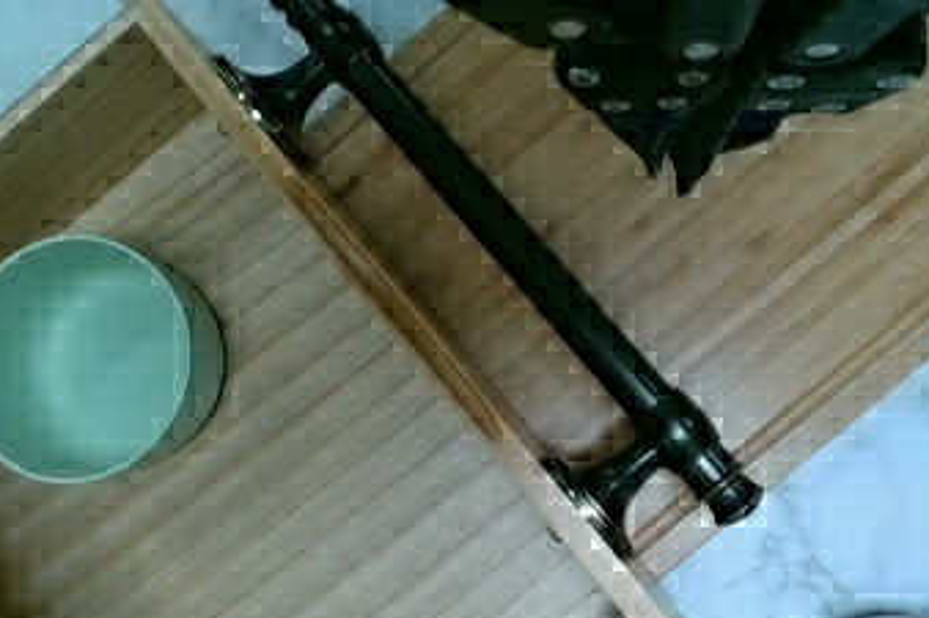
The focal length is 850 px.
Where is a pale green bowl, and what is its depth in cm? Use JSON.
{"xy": [67, 358], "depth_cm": 43.7}
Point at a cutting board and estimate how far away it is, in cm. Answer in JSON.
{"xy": [842, 234], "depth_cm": 42.4}
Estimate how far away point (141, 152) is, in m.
0.443
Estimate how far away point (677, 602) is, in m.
0.427
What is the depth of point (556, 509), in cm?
32.1
